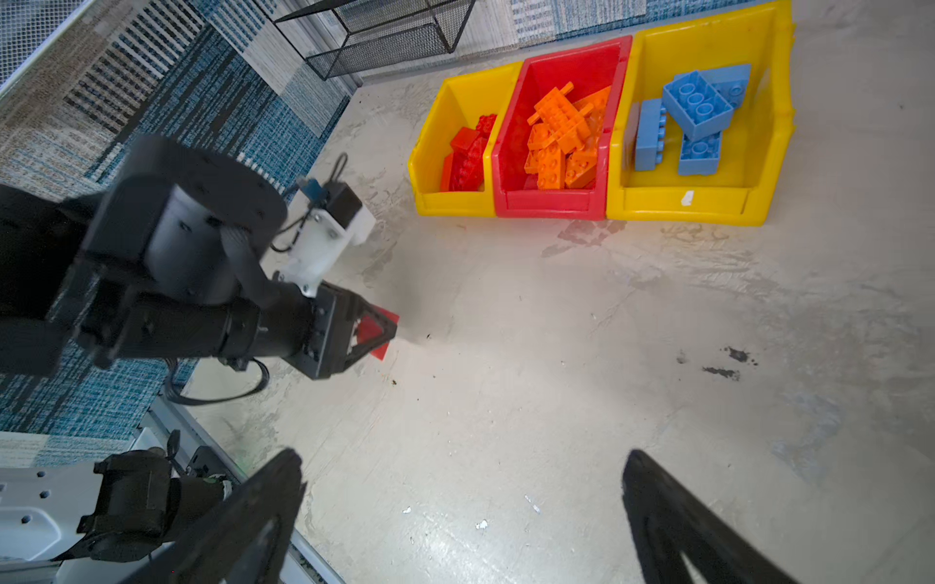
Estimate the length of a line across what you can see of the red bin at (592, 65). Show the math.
Actual span ≈ 18.3 cm
Opposite edges: (543, 217), (569, 50)
Span in the image = sqrt((569 - 543)^2 + (217 - 50)^2) = 169 px
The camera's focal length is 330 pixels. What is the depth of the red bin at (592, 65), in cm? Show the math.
Depth = focal length * actual span / span in the image = 330 * 18.3 / 169 = 35.7 cm
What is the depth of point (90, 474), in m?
0.318
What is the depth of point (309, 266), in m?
0.278
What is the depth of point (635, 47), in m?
0.330
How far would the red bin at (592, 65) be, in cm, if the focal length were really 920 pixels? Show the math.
Depth = focal length * actual span / span in the image = 920 * 18.3 / 169 = 99.6 cm
